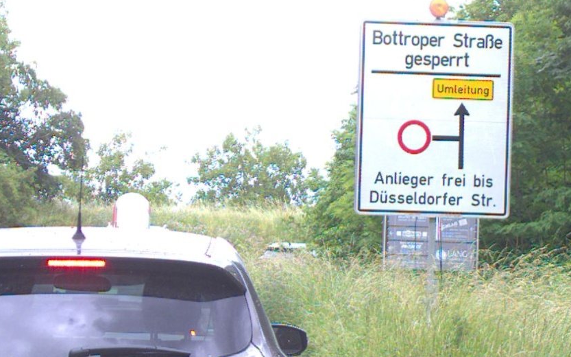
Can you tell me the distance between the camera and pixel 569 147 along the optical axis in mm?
36788

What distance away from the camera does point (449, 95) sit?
24.3 metres

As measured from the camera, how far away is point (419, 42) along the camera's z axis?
24.2 metres

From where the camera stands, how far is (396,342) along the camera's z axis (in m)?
20.2

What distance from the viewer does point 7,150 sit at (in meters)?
75.3

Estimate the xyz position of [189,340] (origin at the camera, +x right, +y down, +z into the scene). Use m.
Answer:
(-0.33, 0.54, 7.94)

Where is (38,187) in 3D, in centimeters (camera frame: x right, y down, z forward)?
(-813, 29, 7719)

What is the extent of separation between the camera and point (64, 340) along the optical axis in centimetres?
954

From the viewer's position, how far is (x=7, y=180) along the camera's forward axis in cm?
7495

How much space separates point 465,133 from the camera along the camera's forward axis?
24.3 metres

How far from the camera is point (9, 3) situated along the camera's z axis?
262 ft
